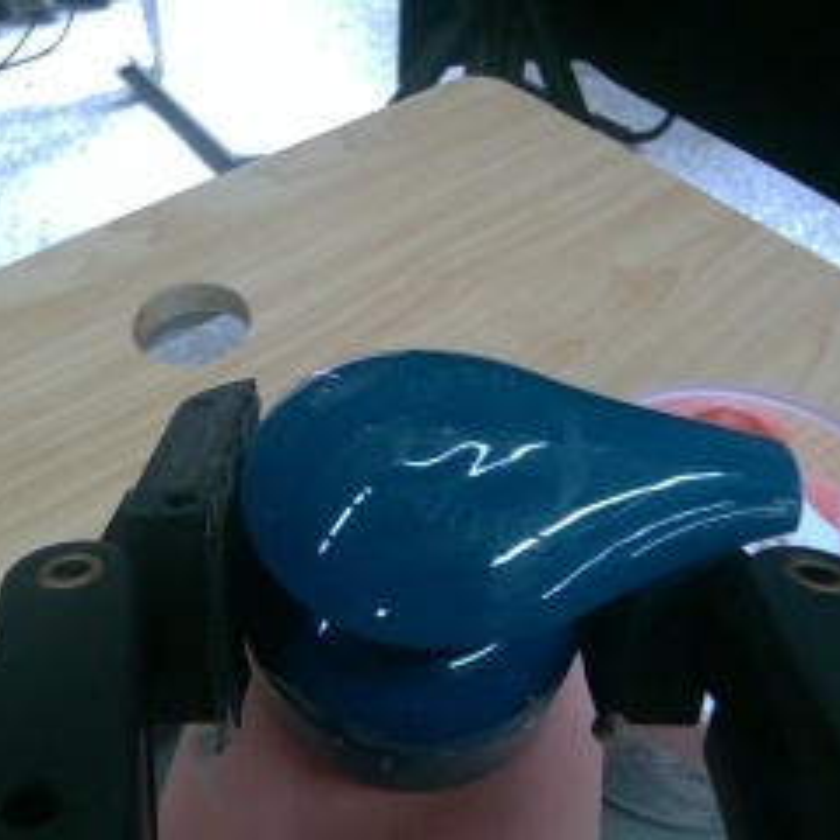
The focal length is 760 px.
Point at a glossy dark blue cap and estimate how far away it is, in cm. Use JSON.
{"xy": [498, 509], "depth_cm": 7.5}
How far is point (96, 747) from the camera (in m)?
0.052
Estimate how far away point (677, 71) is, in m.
1.171
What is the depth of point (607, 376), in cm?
30.0
